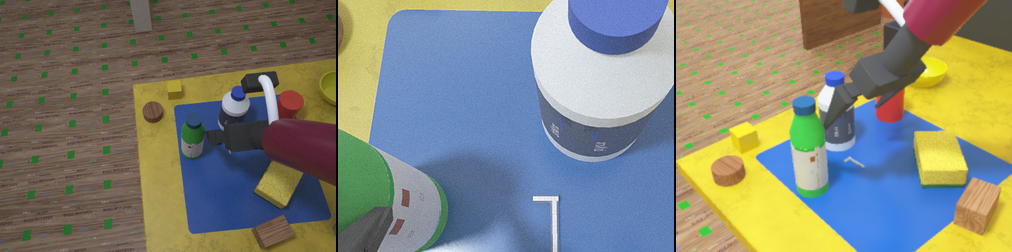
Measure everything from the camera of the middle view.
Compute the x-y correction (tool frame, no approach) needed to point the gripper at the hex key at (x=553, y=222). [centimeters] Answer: The alignment correction needed for the hex key at (x=553, y=222) in the gripper's own frame is 1.3 cm to the right and 4.5 cm down.
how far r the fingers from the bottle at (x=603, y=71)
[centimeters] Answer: The gap from the gripper tips to the bottle at (x=603, y=71) is around 5.5 cm.
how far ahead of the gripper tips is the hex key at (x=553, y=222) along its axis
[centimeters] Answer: Depth-wise, along the approach, the hex key at (x=553, y=222) lies in front of the fingers by 7.1 cm.
